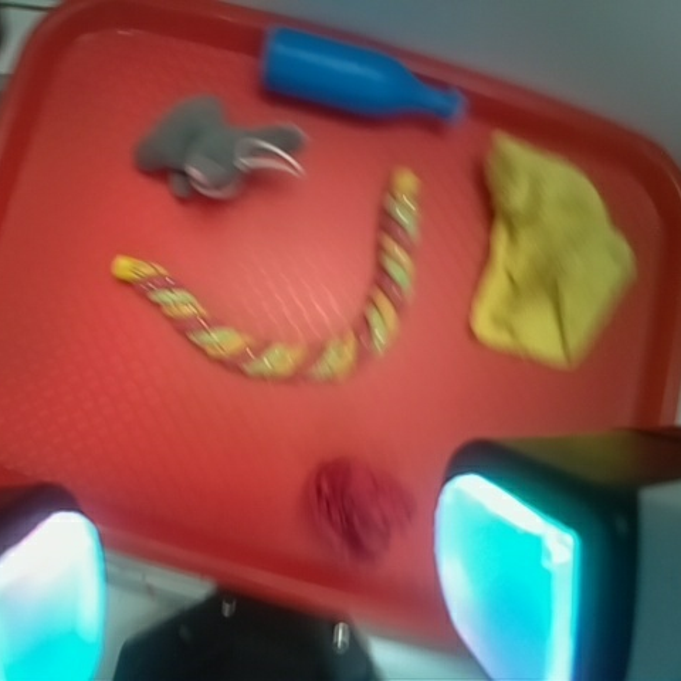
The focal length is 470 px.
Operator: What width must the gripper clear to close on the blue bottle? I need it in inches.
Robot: 1.2 inches
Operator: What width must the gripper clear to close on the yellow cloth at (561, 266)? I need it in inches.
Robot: 2.9 inches
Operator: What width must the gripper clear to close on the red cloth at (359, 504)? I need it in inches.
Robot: 1.9 inches
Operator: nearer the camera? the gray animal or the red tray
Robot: the gray animal
